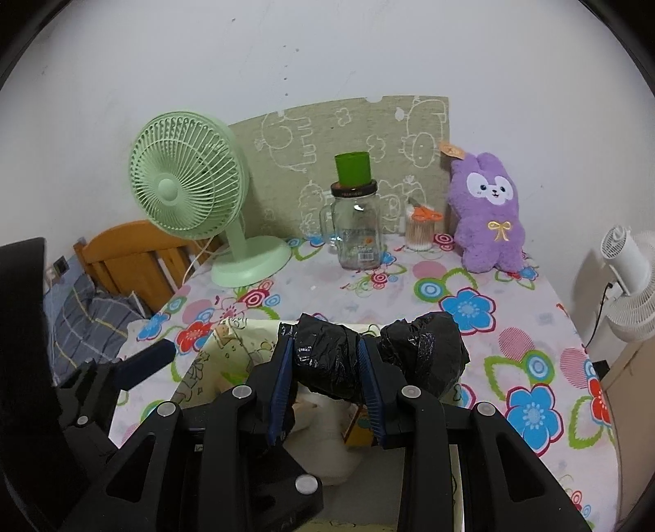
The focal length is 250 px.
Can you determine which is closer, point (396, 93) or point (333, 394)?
point (333, 394)

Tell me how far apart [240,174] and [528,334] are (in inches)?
17.07

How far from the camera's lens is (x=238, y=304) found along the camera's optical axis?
0.388m

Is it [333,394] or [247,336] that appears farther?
[247,336]

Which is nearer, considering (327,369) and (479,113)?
(327,369)

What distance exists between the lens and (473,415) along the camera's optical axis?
0.063 metres

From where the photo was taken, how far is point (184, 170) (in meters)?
0.274

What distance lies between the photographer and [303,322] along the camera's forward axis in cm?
13.0

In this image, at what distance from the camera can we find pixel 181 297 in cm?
43.8

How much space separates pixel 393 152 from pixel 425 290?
0.865ft

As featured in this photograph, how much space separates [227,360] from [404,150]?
441 millimetres

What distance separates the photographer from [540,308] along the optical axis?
26.3cm

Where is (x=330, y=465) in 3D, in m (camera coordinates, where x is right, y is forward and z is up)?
(0.004, 0.149, -0.136)

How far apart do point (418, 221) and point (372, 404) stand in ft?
1.243

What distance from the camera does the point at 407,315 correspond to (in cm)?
31.4

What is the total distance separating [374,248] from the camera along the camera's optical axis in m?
0.386

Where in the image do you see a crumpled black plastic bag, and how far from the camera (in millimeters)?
(424,349), 108 millimeters

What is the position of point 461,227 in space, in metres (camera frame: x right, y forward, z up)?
(0.223, 0.365, 0.087)
